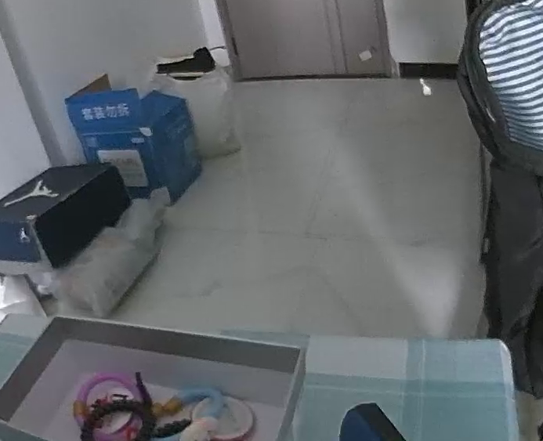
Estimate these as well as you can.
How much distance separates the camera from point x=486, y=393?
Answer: 0.29 metres.
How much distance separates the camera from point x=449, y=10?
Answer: 2.05 metres.
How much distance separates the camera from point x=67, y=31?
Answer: 1.38 metres.
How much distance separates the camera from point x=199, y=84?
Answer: 1.52 metres.
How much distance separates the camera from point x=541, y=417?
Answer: 0.61 metres.
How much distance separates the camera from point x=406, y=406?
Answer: 0.29 metres.
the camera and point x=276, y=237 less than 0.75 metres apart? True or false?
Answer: False.
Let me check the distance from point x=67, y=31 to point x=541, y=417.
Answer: 1.59 metres.
